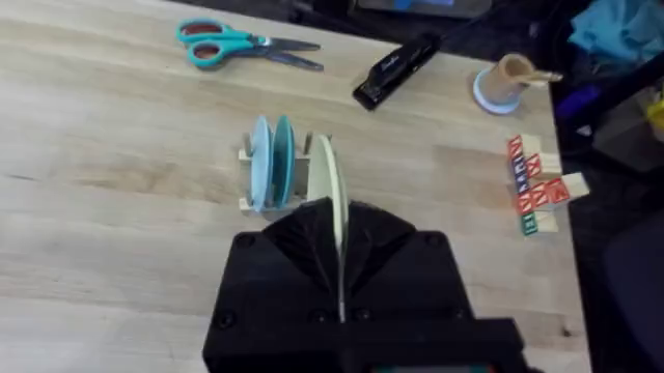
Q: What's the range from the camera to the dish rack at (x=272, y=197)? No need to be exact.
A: about 17 inches
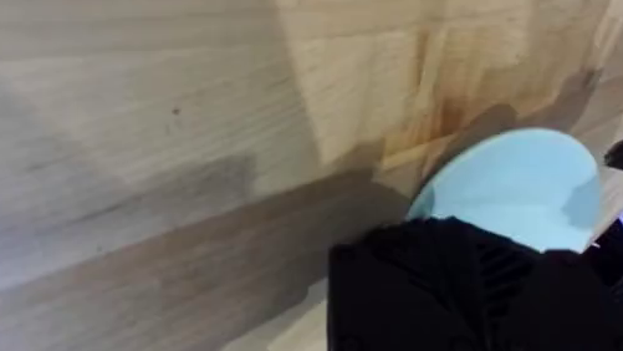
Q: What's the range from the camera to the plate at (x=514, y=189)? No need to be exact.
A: about 9 inches
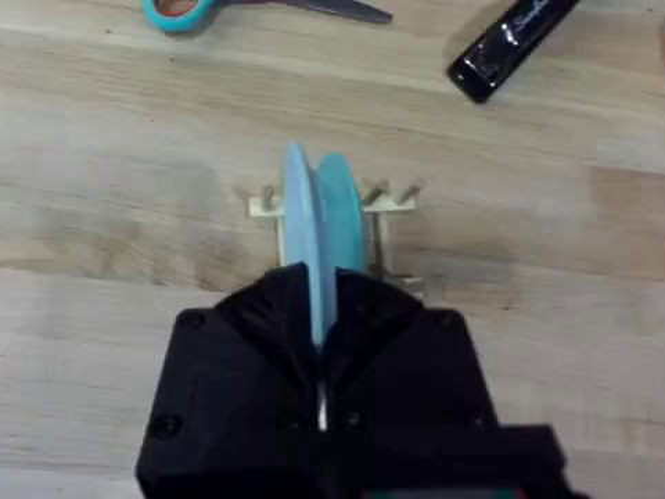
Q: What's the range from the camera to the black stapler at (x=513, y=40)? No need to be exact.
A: about 15 inches
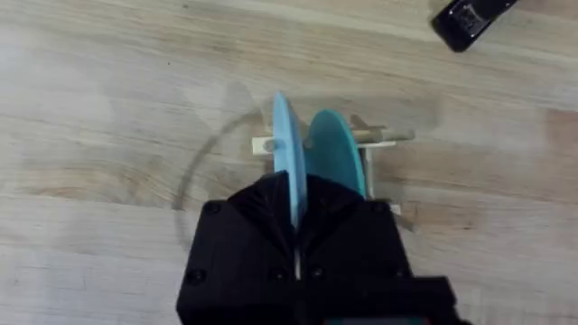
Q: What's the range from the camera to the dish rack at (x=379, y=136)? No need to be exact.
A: about 11 inches
